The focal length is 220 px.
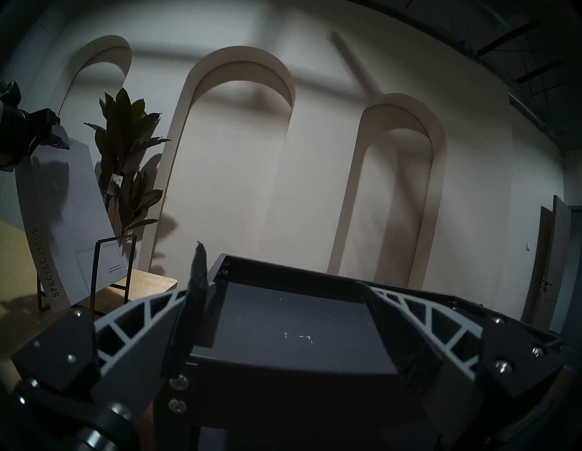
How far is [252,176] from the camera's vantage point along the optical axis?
1.675 metres

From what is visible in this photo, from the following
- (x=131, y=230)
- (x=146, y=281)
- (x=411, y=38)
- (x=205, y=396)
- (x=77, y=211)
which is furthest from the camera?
(x=411, y=38)

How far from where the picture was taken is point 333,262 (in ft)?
5.758

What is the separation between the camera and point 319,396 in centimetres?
14.1

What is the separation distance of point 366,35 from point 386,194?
1.348 meters

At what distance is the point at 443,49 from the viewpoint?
5.458ft

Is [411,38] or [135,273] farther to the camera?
[411,38]

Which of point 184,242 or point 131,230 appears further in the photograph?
point 184,242

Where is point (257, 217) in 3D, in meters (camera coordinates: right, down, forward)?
(-0.232, -0.058, 1.681)

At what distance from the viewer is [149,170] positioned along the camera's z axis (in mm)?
1417

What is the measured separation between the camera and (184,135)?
1.627m

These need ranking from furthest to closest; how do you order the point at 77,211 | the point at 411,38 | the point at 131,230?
1. the point at 411,38
2. the point at 131,230
3. the point at 77,211

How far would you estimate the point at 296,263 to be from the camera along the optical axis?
5.039ft

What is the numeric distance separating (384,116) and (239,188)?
1363mm

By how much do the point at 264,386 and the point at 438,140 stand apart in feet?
7.338

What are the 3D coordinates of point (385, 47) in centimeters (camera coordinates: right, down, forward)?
(81.2, -148.1, 159.5)

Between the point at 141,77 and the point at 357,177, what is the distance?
5.998ft

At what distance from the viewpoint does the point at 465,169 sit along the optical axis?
5.465ft

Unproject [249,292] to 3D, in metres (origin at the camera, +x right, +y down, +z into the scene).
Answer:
(-0.077, 0.135, 0.443)

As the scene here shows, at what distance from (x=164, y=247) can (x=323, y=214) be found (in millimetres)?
1225

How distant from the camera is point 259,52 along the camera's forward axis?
152.2cm

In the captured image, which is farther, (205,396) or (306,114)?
(306,114)

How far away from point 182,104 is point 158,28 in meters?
0.746
